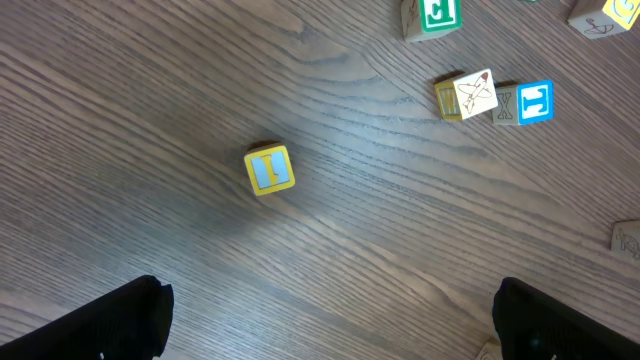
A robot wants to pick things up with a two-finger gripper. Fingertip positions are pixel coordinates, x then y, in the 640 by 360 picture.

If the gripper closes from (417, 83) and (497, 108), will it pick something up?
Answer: No

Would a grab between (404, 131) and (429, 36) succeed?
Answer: No

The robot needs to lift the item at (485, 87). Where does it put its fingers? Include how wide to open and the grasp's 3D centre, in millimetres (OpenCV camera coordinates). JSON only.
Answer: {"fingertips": [[457, 64], [458, 127]], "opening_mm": 50, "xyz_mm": [109, -68, 259]}

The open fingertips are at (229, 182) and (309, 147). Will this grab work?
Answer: Yes

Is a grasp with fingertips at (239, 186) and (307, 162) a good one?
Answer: Yes

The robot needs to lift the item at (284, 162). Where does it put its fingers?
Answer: [[237, 175], [302, 154]]

